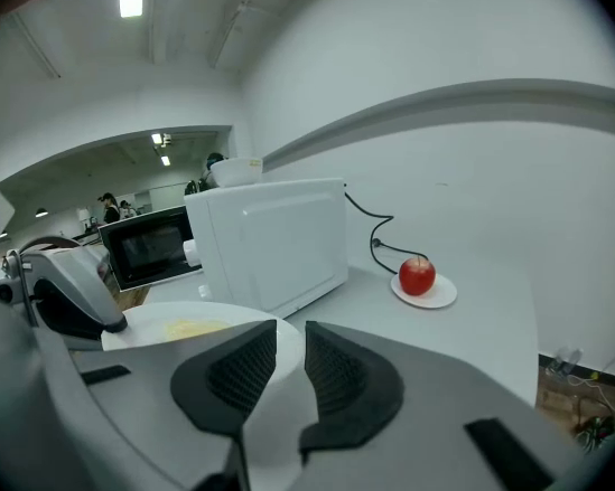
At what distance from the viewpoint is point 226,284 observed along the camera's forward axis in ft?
0.749

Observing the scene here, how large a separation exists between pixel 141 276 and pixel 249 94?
8.839 ft

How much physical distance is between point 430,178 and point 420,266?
84.3cm

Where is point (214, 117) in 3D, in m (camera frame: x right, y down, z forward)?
(-1.343, -1.889, 1.908)

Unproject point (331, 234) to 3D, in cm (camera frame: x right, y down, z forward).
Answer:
(4.8, -2.3, 34.2)

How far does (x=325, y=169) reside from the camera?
150.0 centimetres

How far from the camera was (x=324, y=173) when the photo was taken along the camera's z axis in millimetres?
1521

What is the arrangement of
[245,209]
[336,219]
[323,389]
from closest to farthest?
[323,389]
[245,209]
[336,219]

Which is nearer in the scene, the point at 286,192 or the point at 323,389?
the point at 323,389

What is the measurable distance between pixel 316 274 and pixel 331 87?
1413mm

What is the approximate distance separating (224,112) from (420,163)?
106.06 inches

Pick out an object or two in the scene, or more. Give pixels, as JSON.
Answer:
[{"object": "plate", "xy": [190, 326]}]

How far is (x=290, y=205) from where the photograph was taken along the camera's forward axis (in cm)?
26.6

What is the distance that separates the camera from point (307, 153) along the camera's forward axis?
1.600 metres

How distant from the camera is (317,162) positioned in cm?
154.5

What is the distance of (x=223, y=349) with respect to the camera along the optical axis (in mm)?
65

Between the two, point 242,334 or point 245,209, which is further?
point 245,209

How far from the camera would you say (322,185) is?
30.5 centimetres
